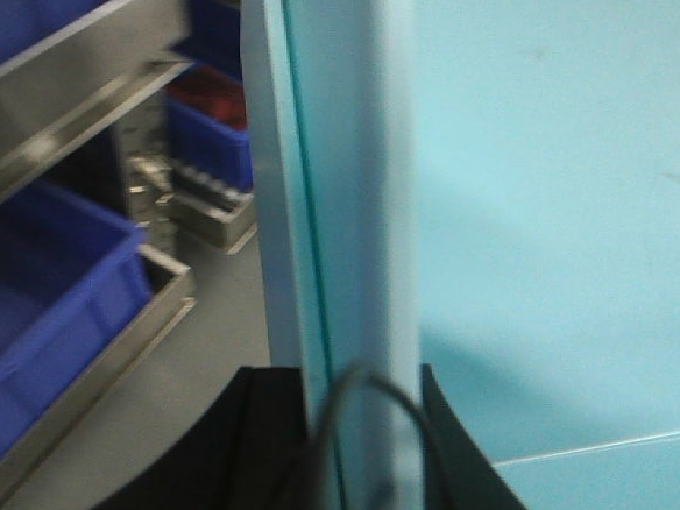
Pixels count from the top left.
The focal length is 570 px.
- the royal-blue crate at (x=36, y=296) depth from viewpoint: 90.6 centimeters
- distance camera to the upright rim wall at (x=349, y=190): 8.4 centimeters
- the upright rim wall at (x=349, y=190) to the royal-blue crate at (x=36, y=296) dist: 95.4 centimeters
